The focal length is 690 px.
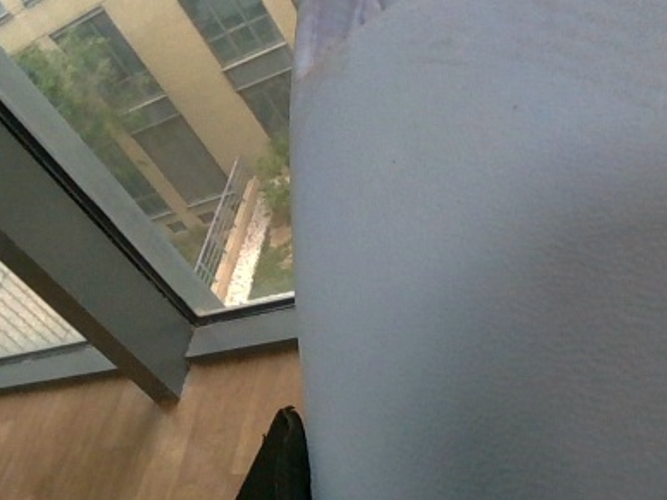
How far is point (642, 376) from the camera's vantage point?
7.1cm

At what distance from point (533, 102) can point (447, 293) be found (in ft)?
0.068

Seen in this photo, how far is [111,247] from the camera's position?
3.511 feet

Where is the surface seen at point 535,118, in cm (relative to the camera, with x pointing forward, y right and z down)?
(7.1, 2.0, -1.3)

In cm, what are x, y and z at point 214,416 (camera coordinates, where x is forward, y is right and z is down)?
(105.1, -18.6, 26.0)

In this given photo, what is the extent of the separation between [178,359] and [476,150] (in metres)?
1.140

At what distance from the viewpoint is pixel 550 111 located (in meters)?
0.071

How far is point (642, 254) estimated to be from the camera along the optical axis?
73mm

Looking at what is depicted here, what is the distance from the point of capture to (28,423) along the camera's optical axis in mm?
1291

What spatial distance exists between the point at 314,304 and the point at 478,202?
2.2 cm

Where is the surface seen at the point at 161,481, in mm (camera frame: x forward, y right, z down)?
(1003, -260, 351)

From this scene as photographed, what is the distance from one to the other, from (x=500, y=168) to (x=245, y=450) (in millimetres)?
958

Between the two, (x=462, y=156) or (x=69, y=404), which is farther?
(x=69, y=404)

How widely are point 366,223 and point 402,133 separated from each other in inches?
0.39

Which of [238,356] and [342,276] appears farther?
[238,356]

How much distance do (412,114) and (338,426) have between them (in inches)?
1.35

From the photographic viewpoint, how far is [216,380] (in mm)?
1112

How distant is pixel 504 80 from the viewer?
7.2 cm

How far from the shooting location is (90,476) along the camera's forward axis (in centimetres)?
108.6

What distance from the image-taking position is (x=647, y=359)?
0.233 ft

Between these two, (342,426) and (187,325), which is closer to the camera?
(342,426)
